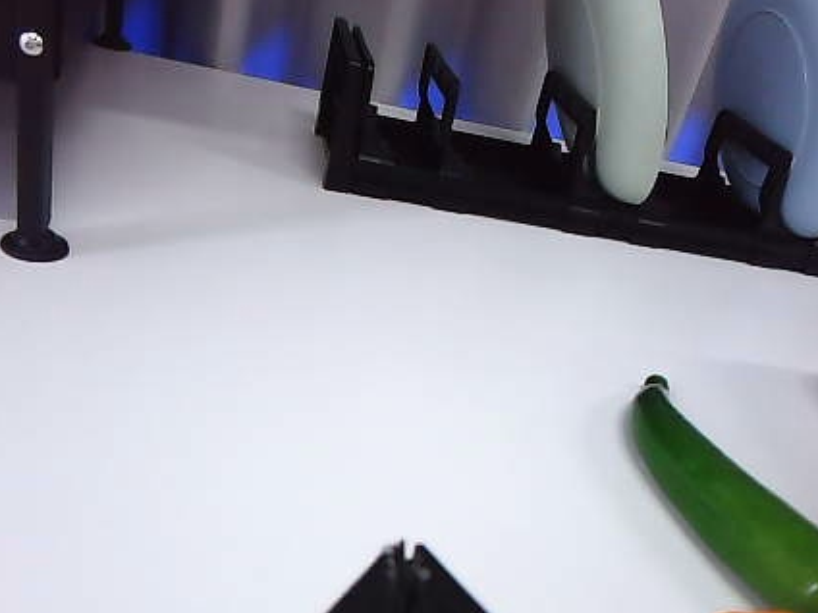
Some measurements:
Gust hitting the cucumber on its outward-facing side: would it move left or right in the photo?
left
Nudging the cucumber so it sits further from the image's vertical centre line means moving it which way, right or left?
right
